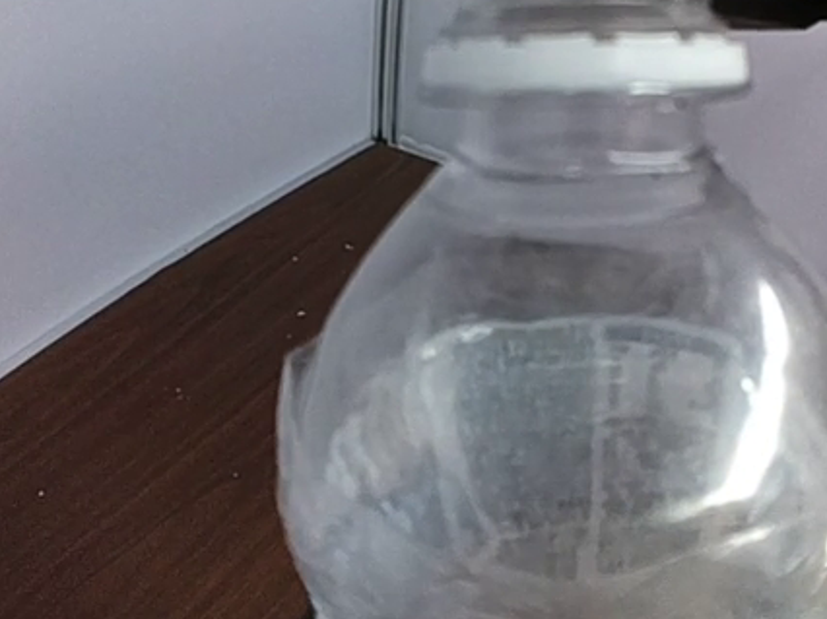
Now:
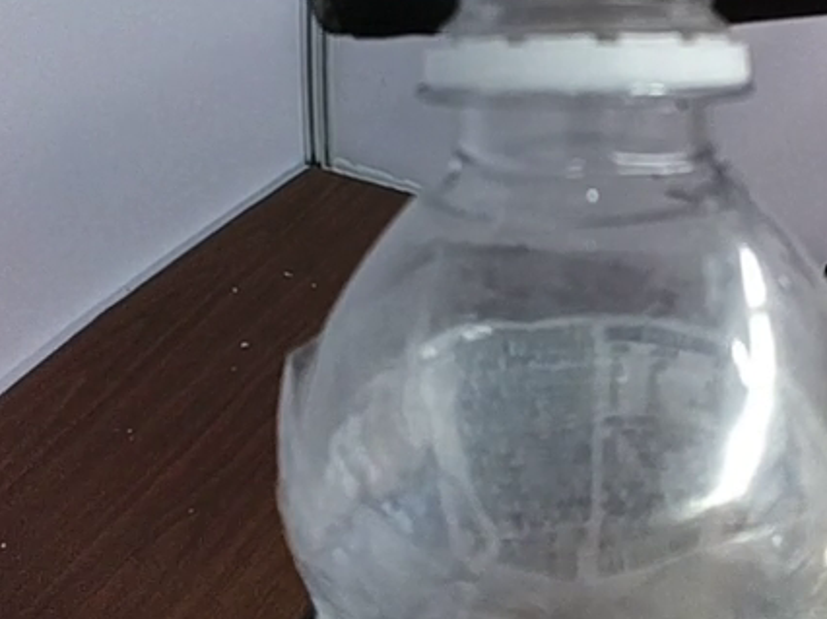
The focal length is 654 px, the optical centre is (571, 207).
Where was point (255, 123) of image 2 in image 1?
[325, 95]
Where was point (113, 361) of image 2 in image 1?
[167, 320]
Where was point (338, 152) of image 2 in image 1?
[405, 130]
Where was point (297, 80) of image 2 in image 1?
[370, 56]
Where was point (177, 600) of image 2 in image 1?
[214, 562]
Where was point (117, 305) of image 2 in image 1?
[174, 265]
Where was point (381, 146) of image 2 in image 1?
[449, 128]
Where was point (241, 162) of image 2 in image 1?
[308, 133]
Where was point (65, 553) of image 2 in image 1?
[103, 507]
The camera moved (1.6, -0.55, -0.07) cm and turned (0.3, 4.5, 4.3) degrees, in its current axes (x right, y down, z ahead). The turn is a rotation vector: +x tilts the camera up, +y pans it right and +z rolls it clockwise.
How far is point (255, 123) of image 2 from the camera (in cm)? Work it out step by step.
In image 1: (325, 95)
Lens distortion: too large to triangulate
Estimated depth ≈ 74.9 cm
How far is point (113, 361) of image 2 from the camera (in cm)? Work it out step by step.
In image 1: (167, 320)
Lens distortion: too large to triangulate
Estimated depth ≈ 47.4 cm
